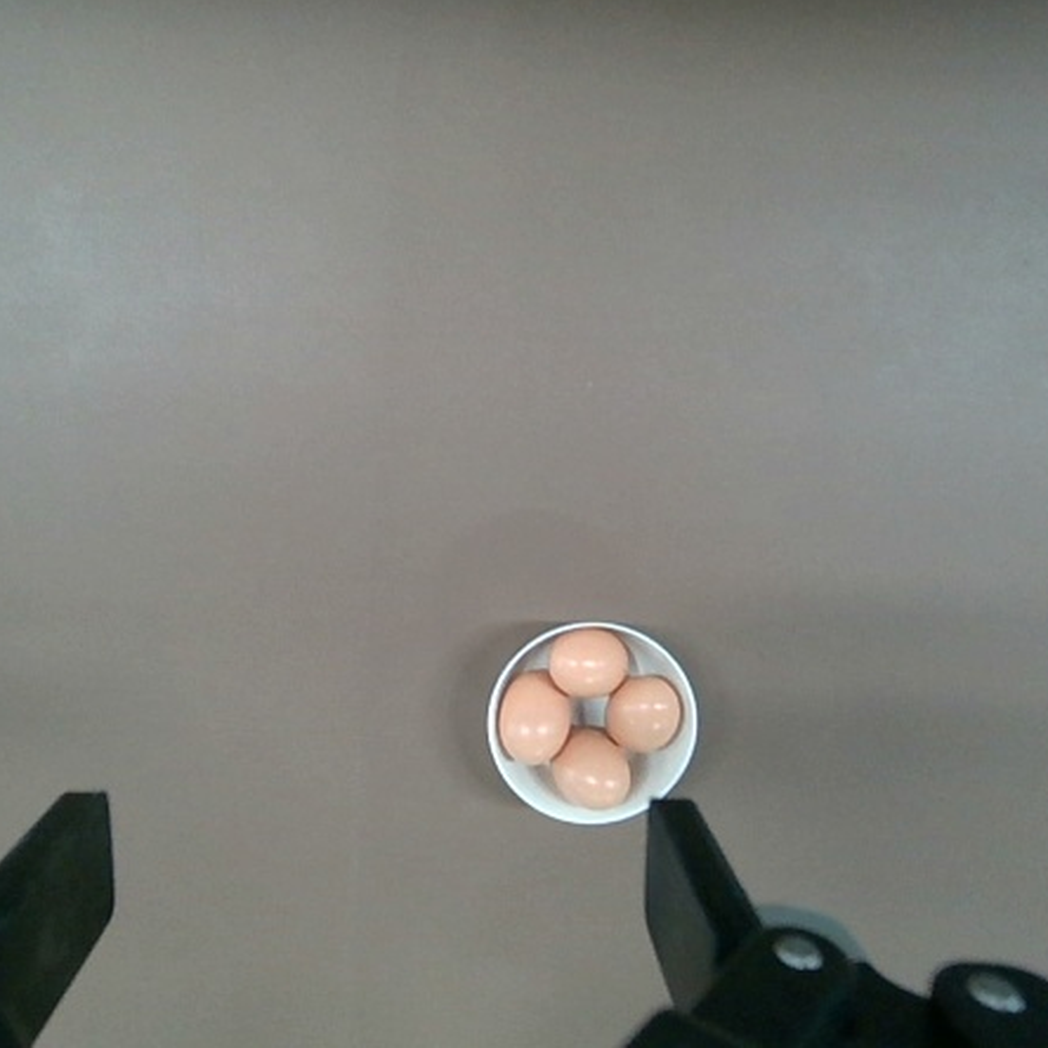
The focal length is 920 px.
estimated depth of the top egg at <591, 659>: 51.2 cm
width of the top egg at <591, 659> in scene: 4.6 cm
